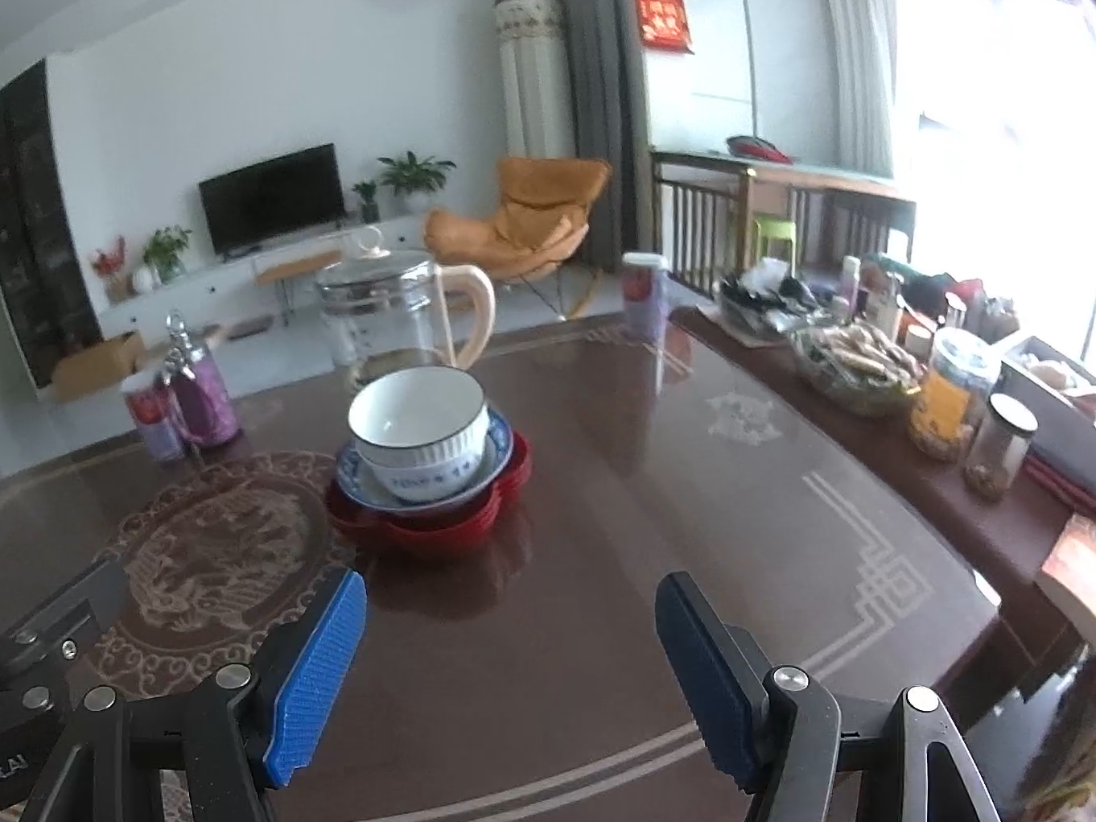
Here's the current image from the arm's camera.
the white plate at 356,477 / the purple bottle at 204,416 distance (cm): 30.2
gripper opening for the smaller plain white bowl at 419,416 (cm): 11.4
